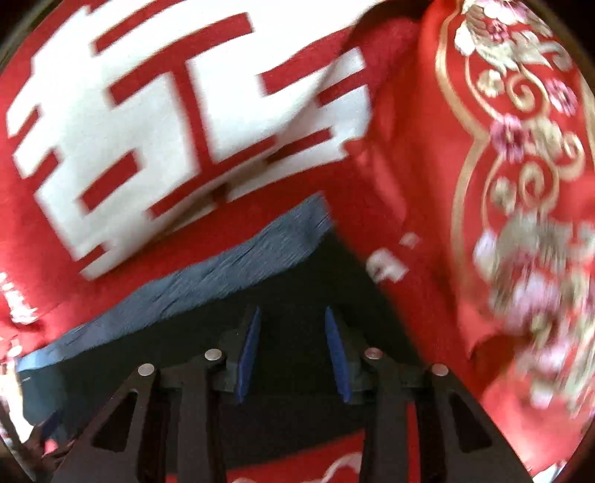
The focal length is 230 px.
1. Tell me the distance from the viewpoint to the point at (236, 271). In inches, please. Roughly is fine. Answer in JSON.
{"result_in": 6}
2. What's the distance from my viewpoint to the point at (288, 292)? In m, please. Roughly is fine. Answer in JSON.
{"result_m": 0.15}
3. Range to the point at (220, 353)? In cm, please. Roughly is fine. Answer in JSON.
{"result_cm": 8}
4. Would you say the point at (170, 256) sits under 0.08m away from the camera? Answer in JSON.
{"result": false}
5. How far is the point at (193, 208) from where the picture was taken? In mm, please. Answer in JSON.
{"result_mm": 204}
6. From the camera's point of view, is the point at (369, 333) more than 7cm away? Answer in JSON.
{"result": true}
